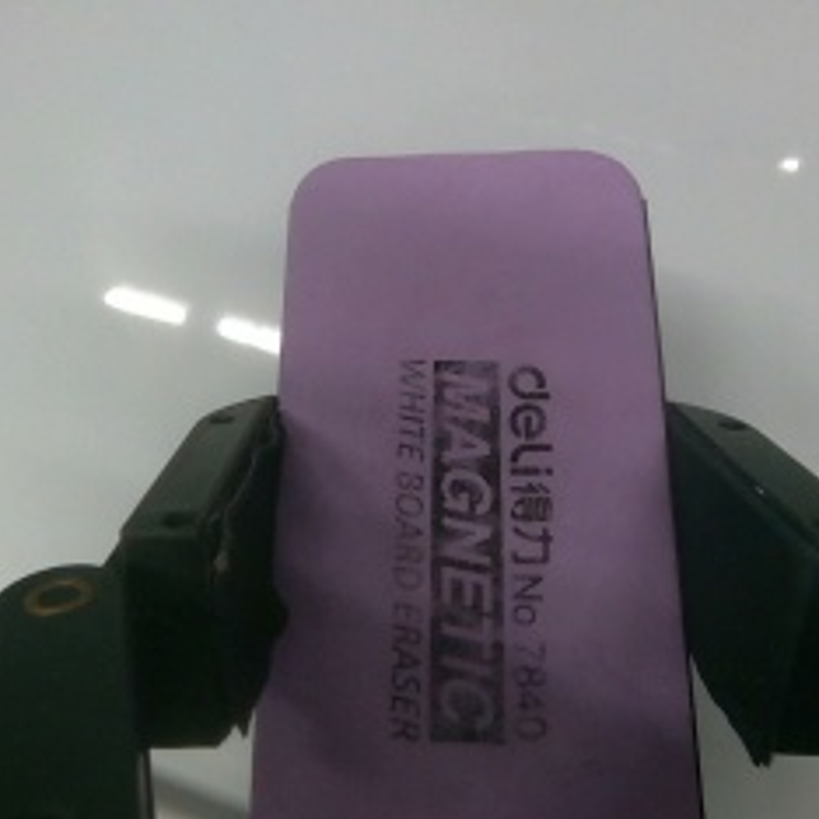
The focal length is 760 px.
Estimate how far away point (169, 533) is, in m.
0.067
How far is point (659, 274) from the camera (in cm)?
16.2
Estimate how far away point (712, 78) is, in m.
0.179
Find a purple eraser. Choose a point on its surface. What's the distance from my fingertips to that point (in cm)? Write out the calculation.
Where the fingertips would meet: at (451, 463), depth: about 11.2 cm
Purple eraser: at (477, 705), depth: about 7.9 cm
Forward = object depth - fingertip depth = 7.9 - 11.2 = -3.3 cm
Right of the fingertips: about 0.0 cm
Down from the fingertips: about 2.3 cm
Distance = sqrt(forward^2 + right^2 + down^2) = sqrt((-3.3)^2 + 0.0^2 + 2.3^2) = 4.0 cm
